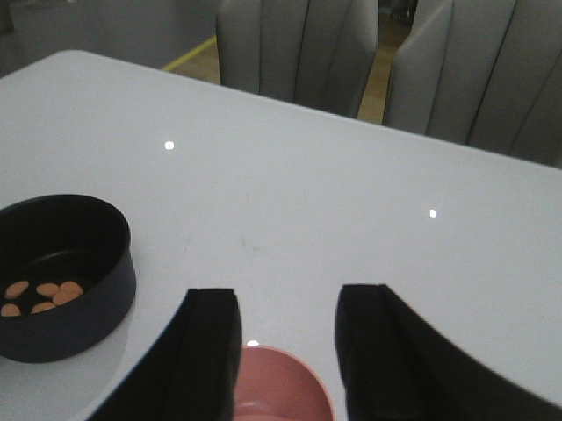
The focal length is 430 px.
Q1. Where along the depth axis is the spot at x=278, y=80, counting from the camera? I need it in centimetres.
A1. The depth is 137.2 cm.

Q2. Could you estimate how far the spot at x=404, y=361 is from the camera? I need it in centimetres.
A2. Around 8.2 cm.

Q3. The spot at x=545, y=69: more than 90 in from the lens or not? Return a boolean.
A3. False

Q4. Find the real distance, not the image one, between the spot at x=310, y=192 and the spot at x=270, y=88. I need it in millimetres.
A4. I get 801 mm.

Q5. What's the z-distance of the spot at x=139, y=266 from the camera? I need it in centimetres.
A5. Roughly 54.0 cm from the viewpoint.

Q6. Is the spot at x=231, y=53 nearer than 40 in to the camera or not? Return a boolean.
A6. False

